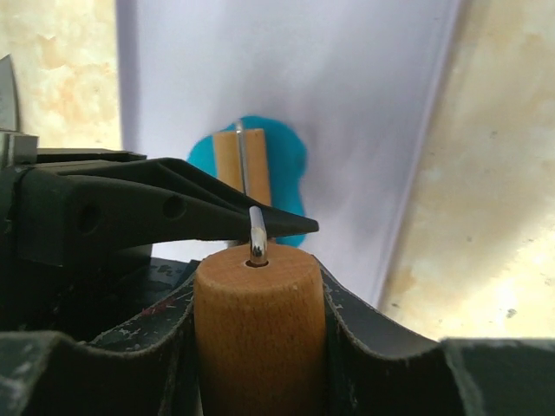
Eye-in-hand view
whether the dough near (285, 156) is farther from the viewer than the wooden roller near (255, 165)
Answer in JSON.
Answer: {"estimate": true}
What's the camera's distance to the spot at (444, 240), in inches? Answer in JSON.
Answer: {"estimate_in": 7.9}
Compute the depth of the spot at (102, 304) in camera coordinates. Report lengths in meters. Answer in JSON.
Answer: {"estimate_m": 0.135}
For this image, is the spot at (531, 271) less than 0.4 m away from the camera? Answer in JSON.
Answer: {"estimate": true}
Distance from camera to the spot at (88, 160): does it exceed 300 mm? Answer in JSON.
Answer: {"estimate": false}
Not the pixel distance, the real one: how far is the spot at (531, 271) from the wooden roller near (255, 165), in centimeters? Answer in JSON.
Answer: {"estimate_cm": 14.5}
